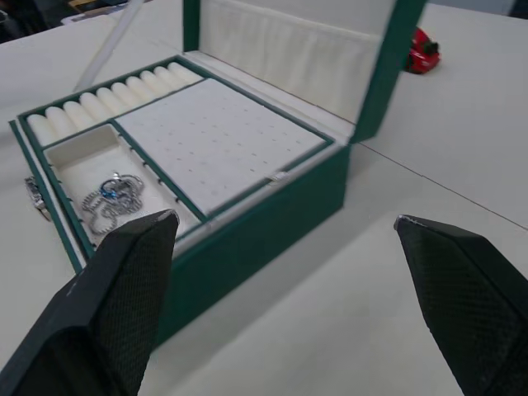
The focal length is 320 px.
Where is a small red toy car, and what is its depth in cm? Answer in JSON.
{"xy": [424, 55], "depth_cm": 36.9}
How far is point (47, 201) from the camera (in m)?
0.184
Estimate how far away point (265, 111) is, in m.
0.241
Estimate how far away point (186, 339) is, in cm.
19.3
